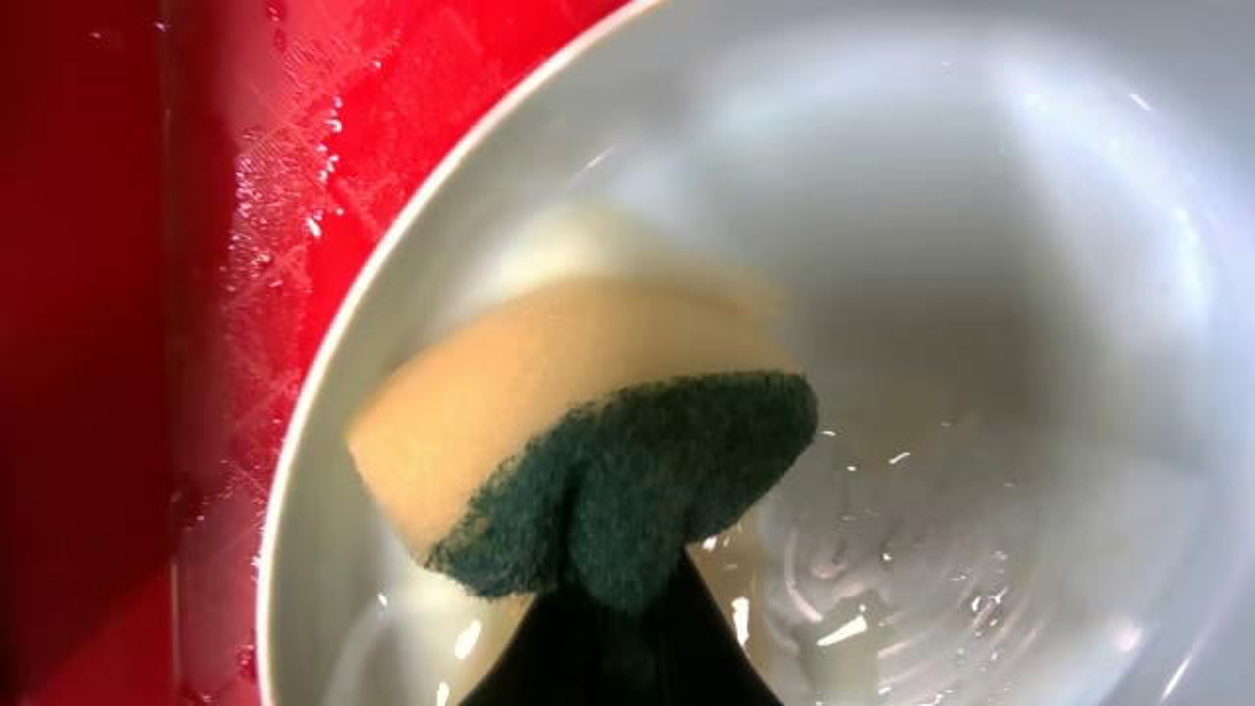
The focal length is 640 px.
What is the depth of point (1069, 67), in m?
0.09
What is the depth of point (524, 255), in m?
0.09
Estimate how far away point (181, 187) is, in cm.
7.9
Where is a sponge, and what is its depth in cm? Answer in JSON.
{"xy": [577, 438], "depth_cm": 7.9}
